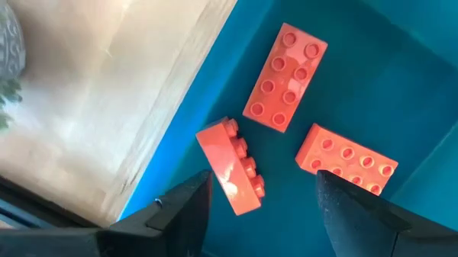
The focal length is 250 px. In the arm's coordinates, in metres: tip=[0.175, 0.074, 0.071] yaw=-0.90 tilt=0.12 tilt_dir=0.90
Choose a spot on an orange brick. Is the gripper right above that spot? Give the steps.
Orange brick: pixel (298, 52)
Going straight down, the gripper lands at: (262, 138)
Gap right in the picture: about 0.021 m
Gap up in the picture: about 0.062 m
Picture right, in the arm's axes = (cos(yaw), sin(yaw)) = (cos(-0.90), sin(-0.90)) = (0.622, -0.783)
Picture up, in the arm's axes = (-sin(yaw), cos(yaw)) = (0.783, 0.622)
Move = gap right * picture right + gap up * picture up = 0.021 * (0.622, -0.783) + 0.062 * (0.783, 0.622) = (0.062, 0.022) m
New position = tip + move = (0.175, 0.074) + (0.062, 0.022) = (0.237, 0.096) m
Length of the move = sqrt(0.062^2 + 0.022^2) = 0.066 m
Lined up (within 0.02 m)? 0.066 >= 0.02, so no
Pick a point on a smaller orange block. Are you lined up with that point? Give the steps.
Smaller orange block: pixel (224, 148)
Going straight down, the gripper lands at: (262, 138)
Gap right in the picture: about -0.026 m
Gap up in the picture: about 0.001 m
Picture right, in the arm's axes = (cos(yaw), sin(yaw)) = (cos(-0.90), sin(-0.90)) = (0.622, -0.783)
Picture up, in the arm's axes = (-sin(yaw), cos(yaw)) = (0.783, 0.622)
Move = gap right * picture right + gap up * picture up = -0.026 * (0.622, -0.783) + 0.001 * (0.783, 0.622) = (-0.015, 0.021) m
New position = tip + move = (0.175, 0.074) + (-0.015, 0.021) = (0.160, 0.095) m
Length of the move = sqrt((-0.015)^2 + 0.021^2) = 0.026 m
Lined up (within 0.02 m)? 0.026 >= 0.02, so no
